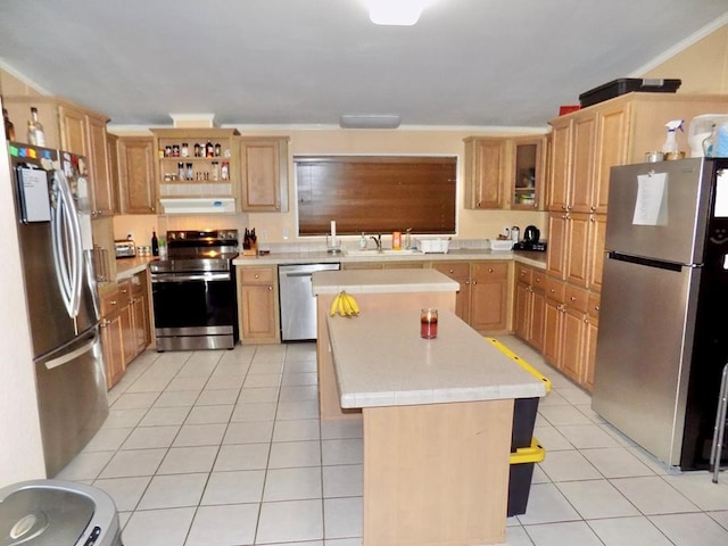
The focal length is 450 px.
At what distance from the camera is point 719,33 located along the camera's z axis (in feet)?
10.2

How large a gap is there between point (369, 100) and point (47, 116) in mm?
2621

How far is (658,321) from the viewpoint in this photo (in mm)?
2438

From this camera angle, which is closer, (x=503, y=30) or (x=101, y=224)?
(x=503, y=30)

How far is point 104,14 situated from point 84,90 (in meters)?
1.48

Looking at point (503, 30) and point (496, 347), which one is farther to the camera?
point (503, 30)

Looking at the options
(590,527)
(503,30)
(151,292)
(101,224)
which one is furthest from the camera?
(151,292)

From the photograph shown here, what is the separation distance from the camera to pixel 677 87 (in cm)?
295

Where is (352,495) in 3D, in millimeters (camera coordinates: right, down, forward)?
(-60, 1118, 2260)

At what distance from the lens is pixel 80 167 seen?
9.27ft

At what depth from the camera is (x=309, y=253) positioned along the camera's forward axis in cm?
508

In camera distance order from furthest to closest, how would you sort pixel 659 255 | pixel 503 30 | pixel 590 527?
1. pixel 503 30
2. pixel 659 255
3. pixel 590 527

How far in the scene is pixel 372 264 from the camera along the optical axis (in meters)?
4.70

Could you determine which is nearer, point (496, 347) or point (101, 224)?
point (496, 347)

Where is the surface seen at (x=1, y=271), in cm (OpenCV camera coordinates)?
(-149, -1, 185)

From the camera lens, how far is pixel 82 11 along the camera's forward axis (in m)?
2.73

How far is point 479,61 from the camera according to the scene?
3.55 m

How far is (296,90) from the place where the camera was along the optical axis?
4.01 meters

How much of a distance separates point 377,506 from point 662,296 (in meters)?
1.86

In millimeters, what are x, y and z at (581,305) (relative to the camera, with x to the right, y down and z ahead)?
(1648, 245, 3400)

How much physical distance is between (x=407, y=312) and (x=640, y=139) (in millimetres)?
1917

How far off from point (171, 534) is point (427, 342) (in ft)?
4.65

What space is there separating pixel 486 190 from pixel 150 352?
3.99 meters
